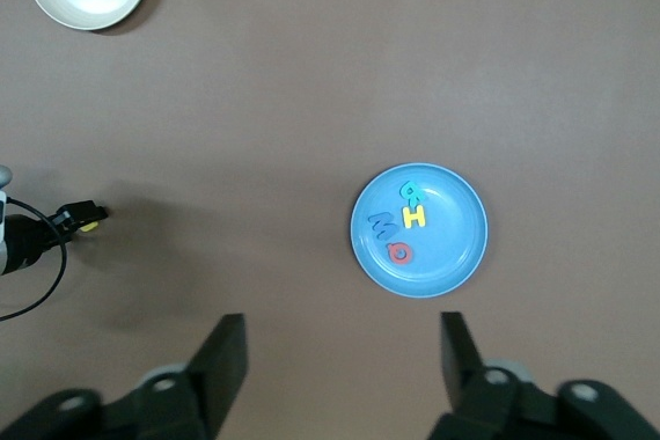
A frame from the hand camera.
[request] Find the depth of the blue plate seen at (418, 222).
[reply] About 0.665 metres from the camera.
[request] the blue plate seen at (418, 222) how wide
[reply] Close to 0.196 metres.
